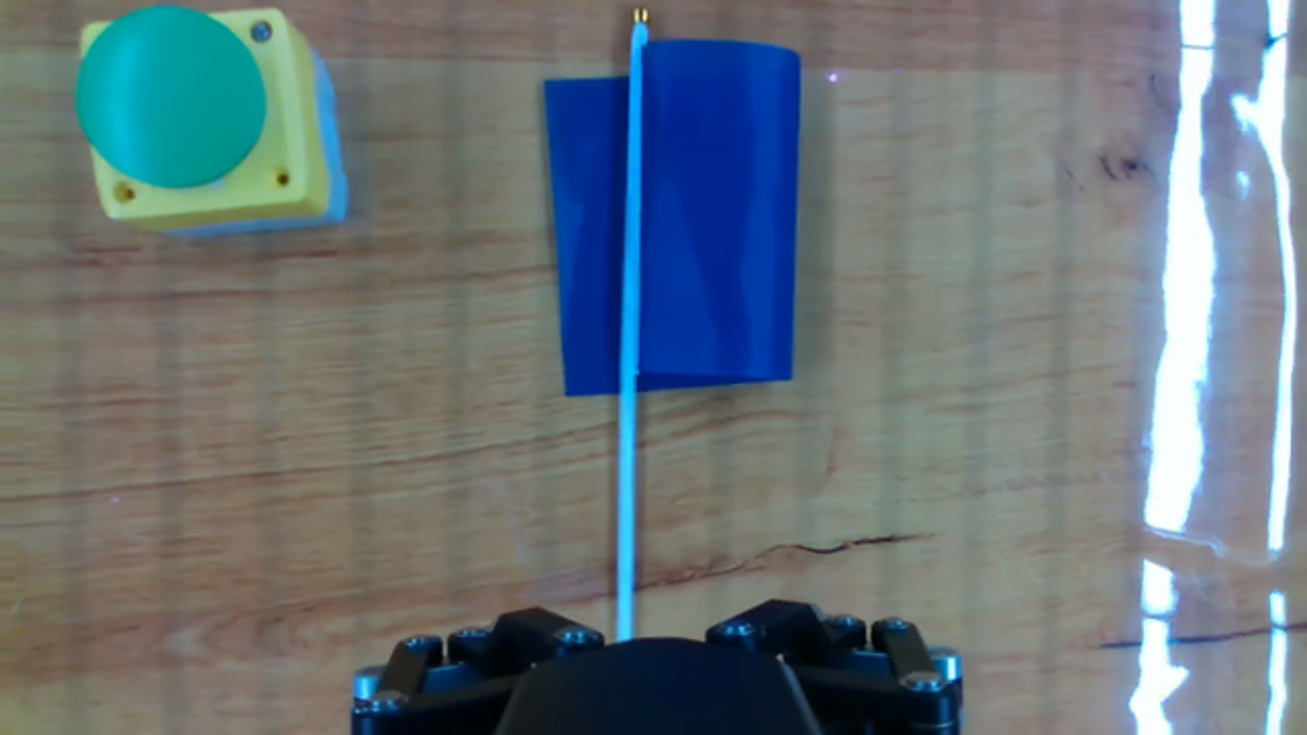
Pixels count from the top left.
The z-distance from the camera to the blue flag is 405 millimetres.
